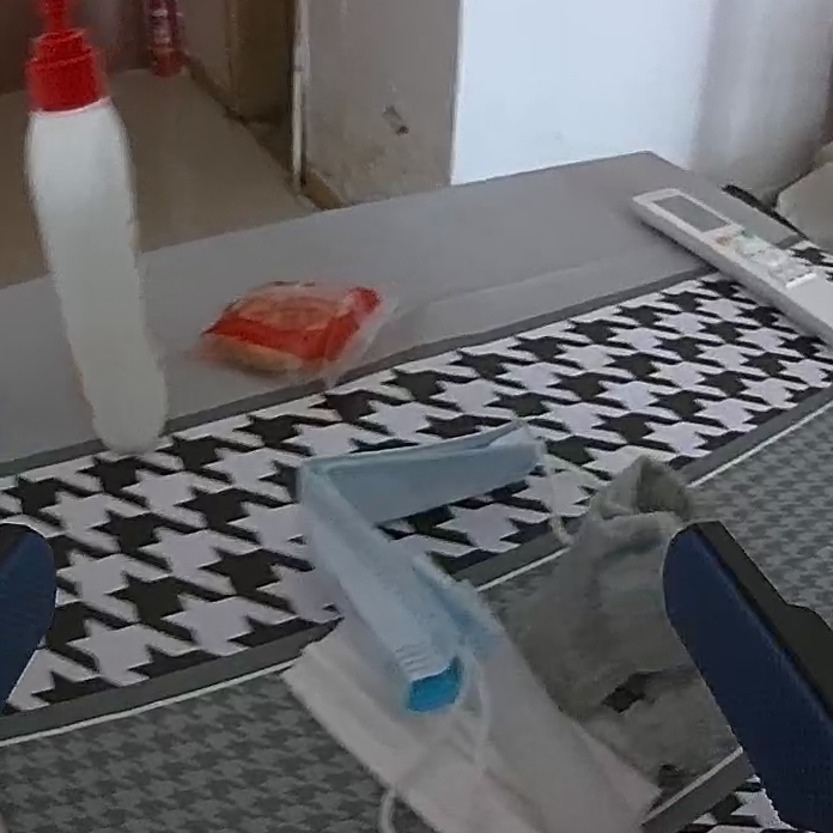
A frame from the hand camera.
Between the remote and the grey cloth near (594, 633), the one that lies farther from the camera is the remote.
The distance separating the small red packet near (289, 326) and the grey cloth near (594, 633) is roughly 203 millimetres.
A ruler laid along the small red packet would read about 82 millimetres.
